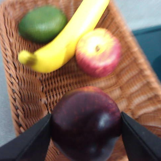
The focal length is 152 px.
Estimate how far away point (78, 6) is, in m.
0.28
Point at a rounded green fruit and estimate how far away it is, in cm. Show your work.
Pixel: (42, 23)
Endpoints: (26, 39), (57, 8)
Size in pixels = √((57 − 26)² + (39 − 8)²) = 44 px
Physical size ≈ 7.2 cm
Depth = focal length × physical size ÷ size in pixels = 152 × 7.2 ÷ 44 = 24.9 cm
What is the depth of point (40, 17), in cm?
24.2
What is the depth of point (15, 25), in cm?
25.2
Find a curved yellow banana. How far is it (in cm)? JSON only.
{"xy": [65, 38], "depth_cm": 23.7}
